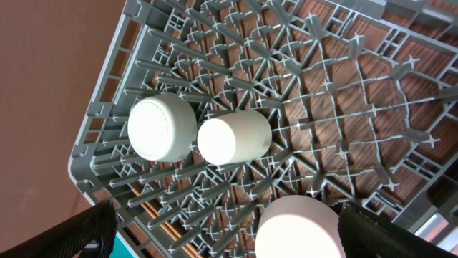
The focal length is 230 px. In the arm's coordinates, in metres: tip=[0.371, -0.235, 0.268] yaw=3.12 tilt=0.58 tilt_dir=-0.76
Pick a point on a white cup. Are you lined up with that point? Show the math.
White cup: at (234, 135)
Spot straight below the gripper: (307, 144)
Gap right in the image ≈ -0.069 m
Gap up in the image ≈ 0.017 m
Image right, in the arm's axes = (cos(yaw), sin(yaw)) = (cos(3.12), sin(3.12)) = (-1.000, 0.022)
Image up, in the arm's axes = (-sin(yaw), cos(yaw)) = (-0.022, -1.000)
Move = gap right × image right + gap up × image up = -0.069 × (-1.000, 0.022) + 0.017 × (-0.022, -1.000) = (0.069, -0.019) m
Goal = tip + move = (0.371, -0.235) + (0.069, -0.019) = (0.440, -0.254) m
Distance to move = √(0.069² + (-0.019)²) = 0.072 m
Lined up (within 0.02 m)? 0.072 ≥ 0.02, so no
